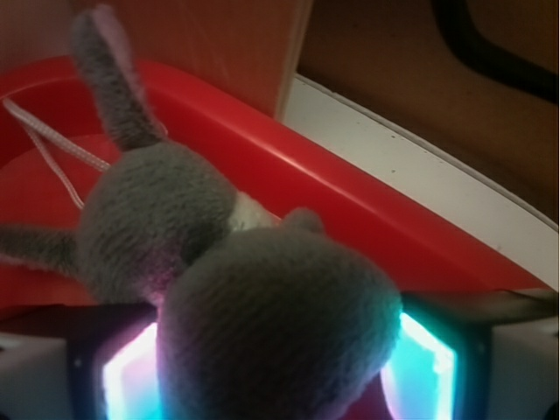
In this picture, how far from the camera is the spot at pixel <31, 156>?
0.083 m
How far into the scene is the spot at pixel <451, 245>, counting from the camera?
0.072 m
Under 0.2 m from the camera, the spot at pixel <12, 31>?
yes
Compute the depth of the spot at pixel <156, 66> in camera coordinates.
0.085 m
Please compute the straight-line distance between the spot at pixel <156, 66> and the spot at pixel <150, 19>.
0.013 m
camera to the spot at pixel <150, 19> distance pls
0.076 m
